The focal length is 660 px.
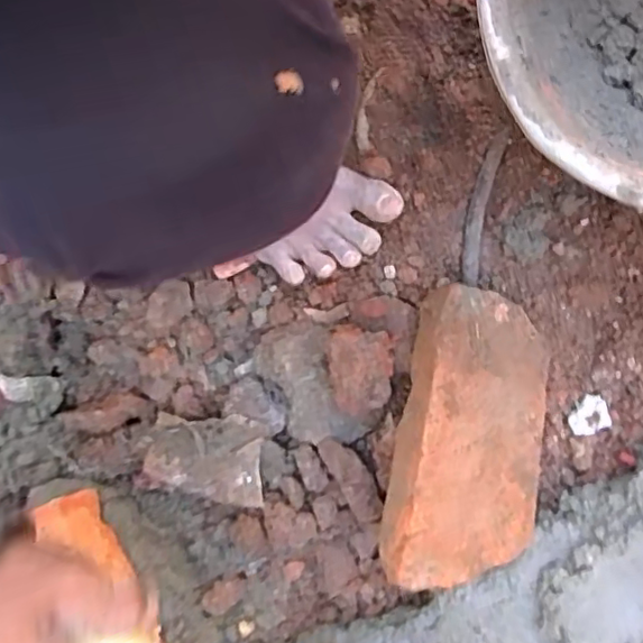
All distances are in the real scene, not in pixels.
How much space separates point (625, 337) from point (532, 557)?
17.2cm

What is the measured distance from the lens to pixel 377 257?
0.544 meters

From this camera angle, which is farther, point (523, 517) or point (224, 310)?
point (224, 310)

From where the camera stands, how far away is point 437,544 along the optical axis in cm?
44.6

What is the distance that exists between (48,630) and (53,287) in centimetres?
28.8

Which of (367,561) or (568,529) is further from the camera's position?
(367,561)

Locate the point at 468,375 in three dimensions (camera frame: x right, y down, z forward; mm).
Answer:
(106, 35, 466)

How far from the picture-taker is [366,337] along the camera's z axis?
1.648 ft

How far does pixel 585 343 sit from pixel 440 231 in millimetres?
148

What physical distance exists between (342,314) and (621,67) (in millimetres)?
291

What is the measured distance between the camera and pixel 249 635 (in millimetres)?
550

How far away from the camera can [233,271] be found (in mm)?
573

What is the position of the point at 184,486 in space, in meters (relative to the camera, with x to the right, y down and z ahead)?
(-0.085, 0.109, 0.544)

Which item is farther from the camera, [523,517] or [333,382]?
[333,382]

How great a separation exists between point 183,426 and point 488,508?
23.2 centimetres

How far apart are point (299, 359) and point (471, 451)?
0.153m

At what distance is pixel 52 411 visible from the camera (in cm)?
59.7

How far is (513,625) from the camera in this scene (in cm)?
48.1

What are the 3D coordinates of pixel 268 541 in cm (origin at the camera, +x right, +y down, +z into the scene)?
(-2.7, 15.1, 54.2)

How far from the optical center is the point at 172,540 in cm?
57.0

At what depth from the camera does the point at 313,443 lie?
548 mm
